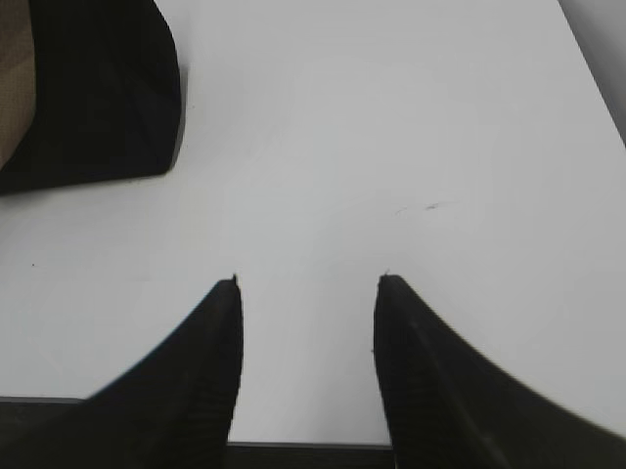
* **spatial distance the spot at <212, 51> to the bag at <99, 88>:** 0.172 m
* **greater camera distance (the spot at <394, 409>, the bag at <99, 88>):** the bag at <99, 88>
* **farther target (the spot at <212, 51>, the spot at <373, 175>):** the spot at <212, 51>
